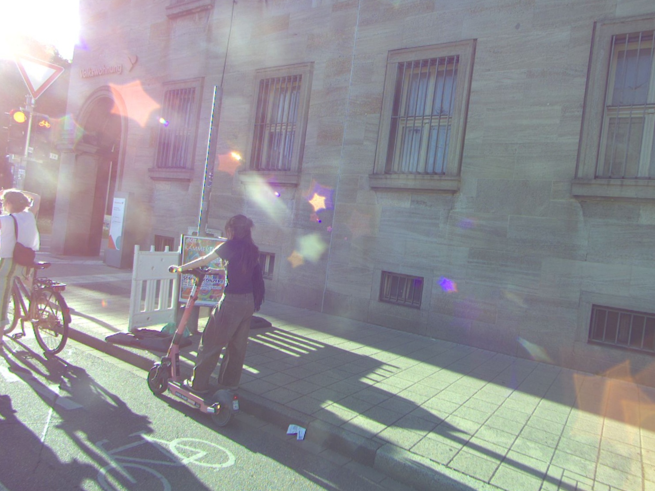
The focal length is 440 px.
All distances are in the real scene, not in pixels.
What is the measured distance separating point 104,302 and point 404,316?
5171mm

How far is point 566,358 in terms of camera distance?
19.3 ft

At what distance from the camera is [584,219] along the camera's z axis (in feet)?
19.3

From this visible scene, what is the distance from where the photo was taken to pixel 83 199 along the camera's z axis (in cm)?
1460

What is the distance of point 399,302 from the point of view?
7532 mm

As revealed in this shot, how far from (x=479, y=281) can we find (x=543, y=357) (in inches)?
55.6

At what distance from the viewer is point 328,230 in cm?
845

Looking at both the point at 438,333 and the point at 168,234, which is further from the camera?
the point at 168,234

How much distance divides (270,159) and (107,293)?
413cm

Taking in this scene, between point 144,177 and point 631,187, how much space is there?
11099mm

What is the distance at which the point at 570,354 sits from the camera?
5.85m

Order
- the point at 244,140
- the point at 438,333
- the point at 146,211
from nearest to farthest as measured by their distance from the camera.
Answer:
the point at 438,333
the point at 244,140
the point at 146,211

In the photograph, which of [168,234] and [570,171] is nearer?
[570,171]

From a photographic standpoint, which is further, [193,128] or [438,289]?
[193,128]

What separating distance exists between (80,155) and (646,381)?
15.5 metres

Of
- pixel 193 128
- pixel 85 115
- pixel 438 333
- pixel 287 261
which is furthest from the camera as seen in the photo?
pixel 85 115

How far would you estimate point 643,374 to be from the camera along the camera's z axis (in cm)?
534

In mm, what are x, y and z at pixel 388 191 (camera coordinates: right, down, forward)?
(1091, -919, 7731)

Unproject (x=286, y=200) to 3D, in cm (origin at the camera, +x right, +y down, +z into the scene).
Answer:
(-81, -88, 912)

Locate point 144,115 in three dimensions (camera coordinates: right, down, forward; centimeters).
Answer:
(-487, -334, 1225)

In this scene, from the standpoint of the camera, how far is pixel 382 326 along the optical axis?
7.59m

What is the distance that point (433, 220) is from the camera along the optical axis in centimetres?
721

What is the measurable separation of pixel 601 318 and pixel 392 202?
3.67 meters
